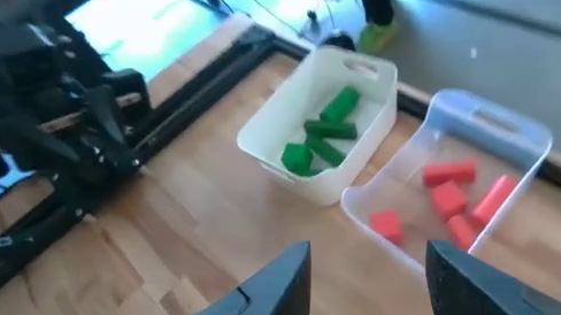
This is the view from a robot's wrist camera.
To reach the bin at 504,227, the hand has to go right.
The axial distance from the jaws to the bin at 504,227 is 0.281 meters.
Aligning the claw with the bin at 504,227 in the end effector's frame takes 0.177 meters right and 0.129 meters down.
